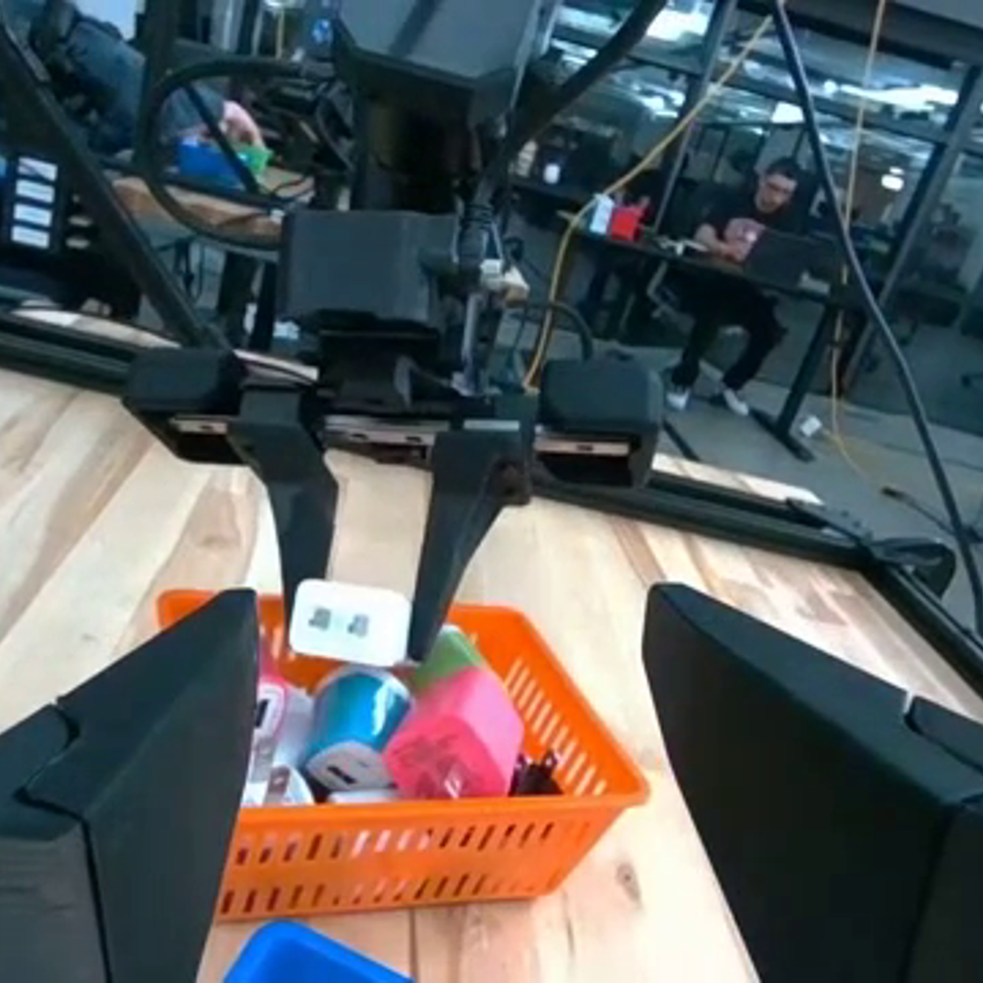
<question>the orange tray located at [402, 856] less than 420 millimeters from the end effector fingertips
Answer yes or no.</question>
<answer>yes</answer>
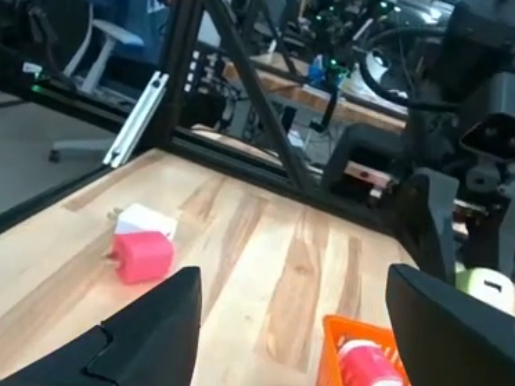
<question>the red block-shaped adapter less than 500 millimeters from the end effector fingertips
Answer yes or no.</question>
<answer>yes</answer>
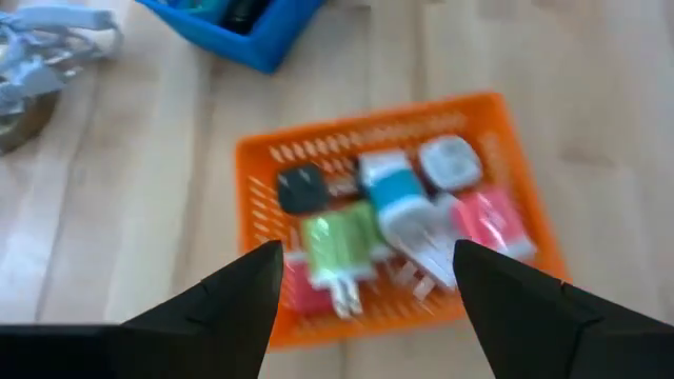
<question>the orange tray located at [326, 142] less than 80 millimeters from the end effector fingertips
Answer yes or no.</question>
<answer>no</answer>
